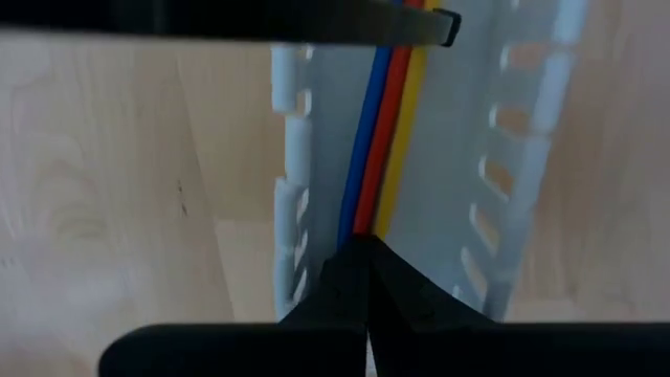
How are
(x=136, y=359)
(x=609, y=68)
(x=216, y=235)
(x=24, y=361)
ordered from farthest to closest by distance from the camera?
(x=24, y=361) > (x=216, y=235) > (x=609, y=68) > (x=136, y=359)

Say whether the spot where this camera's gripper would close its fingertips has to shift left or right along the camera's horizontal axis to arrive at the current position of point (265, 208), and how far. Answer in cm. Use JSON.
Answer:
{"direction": "left", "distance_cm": 3.4}

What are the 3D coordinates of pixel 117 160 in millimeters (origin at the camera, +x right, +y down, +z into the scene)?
(-74, -10, 113)

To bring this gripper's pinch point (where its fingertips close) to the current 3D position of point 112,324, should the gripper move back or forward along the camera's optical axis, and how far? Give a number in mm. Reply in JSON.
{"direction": "forward", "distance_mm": 28}

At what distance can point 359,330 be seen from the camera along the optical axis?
0.036 metres

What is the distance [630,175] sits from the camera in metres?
0.097

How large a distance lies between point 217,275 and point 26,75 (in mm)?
89

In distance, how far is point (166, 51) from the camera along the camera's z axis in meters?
0.100

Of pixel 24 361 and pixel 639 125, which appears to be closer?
pixel 639 125

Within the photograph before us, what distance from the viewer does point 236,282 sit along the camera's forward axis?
0.125 m

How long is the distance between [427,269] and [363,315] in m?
0.066

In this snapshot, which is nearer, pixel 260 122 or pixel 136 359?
pixel 136 359

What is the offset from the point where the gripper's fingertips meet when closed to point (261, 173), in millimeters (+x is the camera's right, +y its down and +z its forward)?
(-35, -25, 1)

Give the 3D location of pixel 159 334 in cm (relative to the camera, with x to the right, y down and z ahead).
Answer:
(-1.8, 1.5, 3.5)

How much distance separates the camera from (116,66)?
0.103m

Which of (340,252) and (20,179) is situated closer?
(340,252)

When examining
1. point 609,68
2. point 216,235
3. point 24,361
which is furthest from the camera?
point 24,361

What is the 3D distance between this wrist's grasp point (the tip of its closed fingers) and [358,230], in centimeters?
0.7

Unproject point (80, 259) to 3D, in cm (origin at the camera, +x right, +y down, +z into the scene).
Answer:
(-9.9, 2.6, 12.8)

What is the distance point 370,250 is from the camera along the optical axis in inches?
3.65

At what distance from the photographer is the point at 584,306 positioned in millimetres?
110

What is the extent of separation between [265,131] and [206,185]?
2.8 cm

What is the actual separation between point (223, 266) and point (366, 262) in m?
0.062

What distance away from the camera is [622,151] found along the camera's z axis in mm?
95

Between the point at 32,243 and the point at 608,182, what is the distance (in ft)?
0.654

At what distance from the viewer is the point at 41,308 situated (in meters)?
0.138

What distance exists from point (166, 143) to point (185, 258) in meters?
0.042
